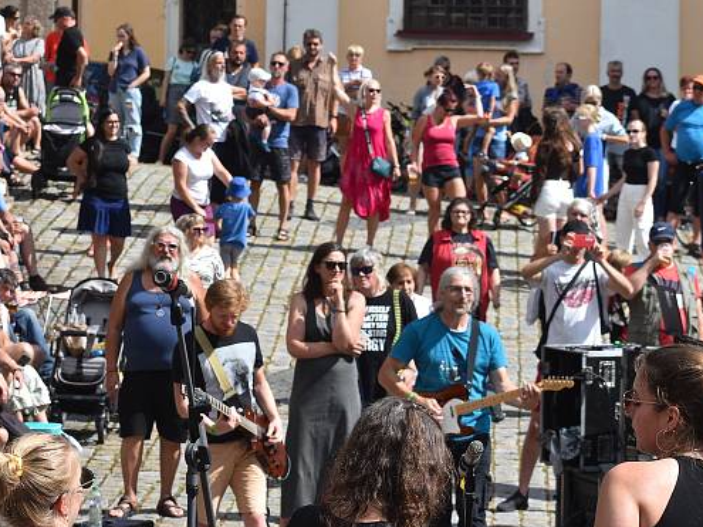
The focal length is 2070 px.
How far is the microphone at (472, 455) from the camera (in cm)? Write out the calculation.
Edges: (475, 439), (467, 470)
Physical size parallel to the image plane ≈ 9.9 cm
Size in pixels = √((475 - 467)² + (470 - 439)²) = 32 px
Depth = focal length · physical size / size in pixels = 2070 · 9.9 / 32 = 640.4 cm
